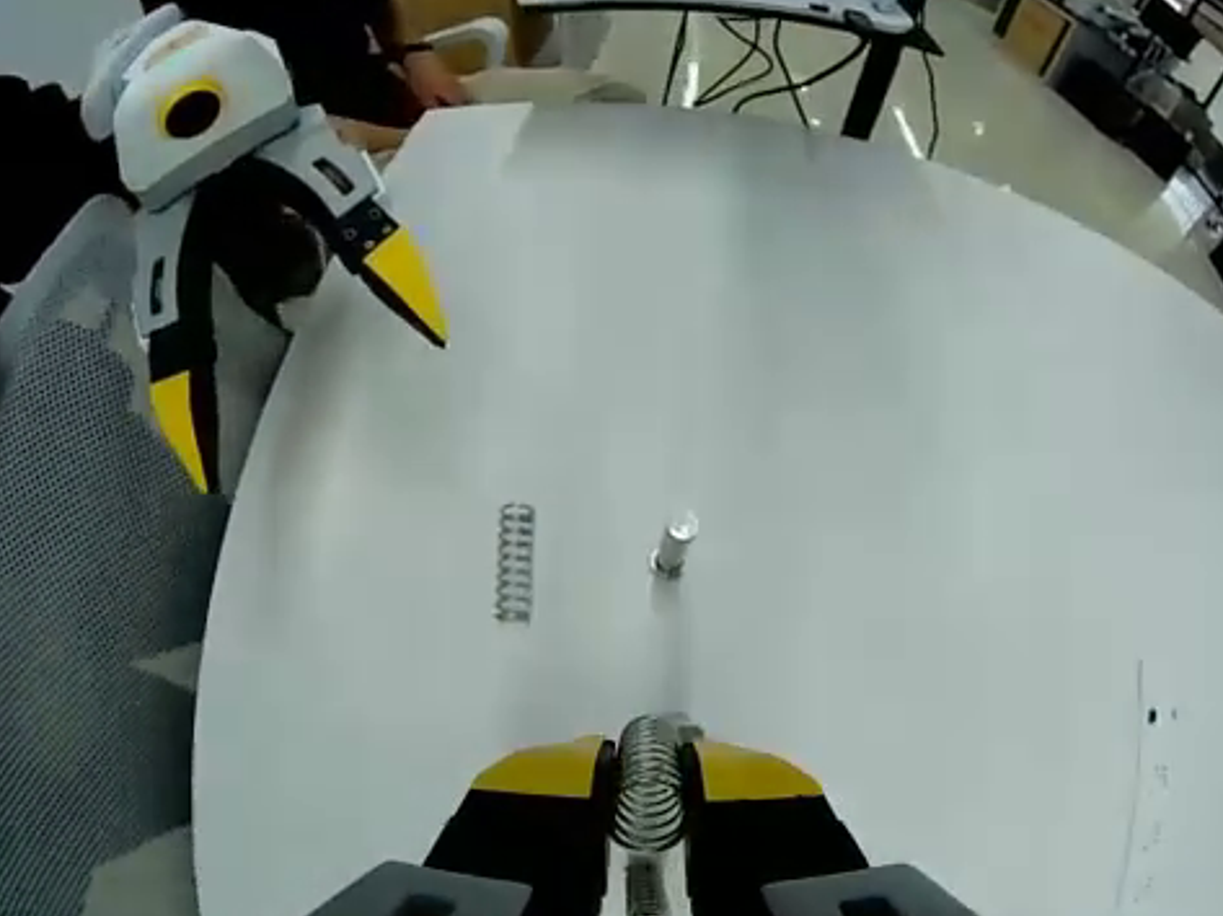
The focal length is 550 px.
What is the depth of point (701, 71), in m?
1.681
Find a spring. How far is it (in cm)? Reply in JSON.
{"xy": [515, 544], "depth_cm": 24.9}
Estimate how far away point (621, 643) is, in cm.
23.7
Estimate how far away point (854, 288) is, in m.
0.317
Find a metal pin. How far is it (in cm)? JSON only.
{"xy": [681, 526], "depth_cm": 19.5}
